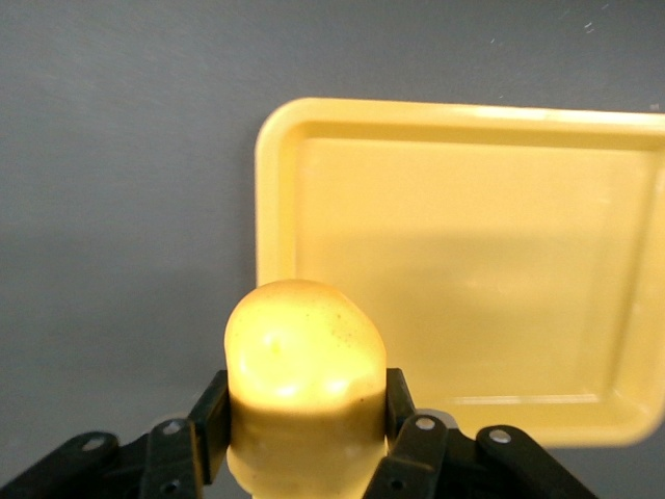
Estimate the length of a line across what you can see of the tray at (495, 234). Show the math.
Real size: about 24.7 cm
Edge pixels: (454, 415), (467, 105)
Size in the image = sqrt((467 - 454)^2 + (415 - 105)^2) = 310 px
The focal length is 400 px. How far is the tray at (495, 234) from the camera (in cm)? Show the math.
Depth = focal length * real size / size in the image = 400 * 24.7 / 310 = 31.9 cm
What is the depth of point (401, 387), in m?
0.142
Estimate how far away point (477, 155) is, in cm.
30.4
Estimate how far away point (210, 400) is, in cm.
13.3
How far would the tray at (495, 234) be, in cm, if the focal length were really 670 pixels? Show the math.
Depth = focal length * real size / size in the image = 670 * 24.7 / 310 = 53.4 cm
